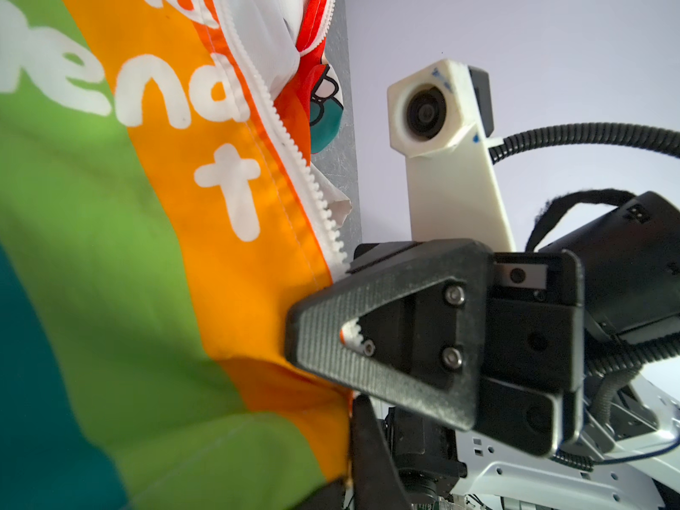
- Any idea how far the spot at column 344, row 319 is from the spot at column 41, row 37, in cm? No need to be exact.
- roughly 10 cm
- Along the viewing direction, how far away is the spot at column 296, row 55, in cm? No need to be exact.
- Roughly 21 cm from the viewpoint.
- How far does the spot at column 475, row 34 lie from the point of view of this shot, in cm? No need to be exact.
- I'd estimate 56 cm.
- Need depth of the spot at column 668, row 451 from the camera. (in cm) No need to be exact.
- Roughly 22 cm from the viewpoint.
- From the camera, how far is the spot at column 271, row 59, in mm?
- It's 192 mm away.
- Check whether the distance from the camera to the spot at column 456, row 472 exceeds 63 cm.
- Nope.
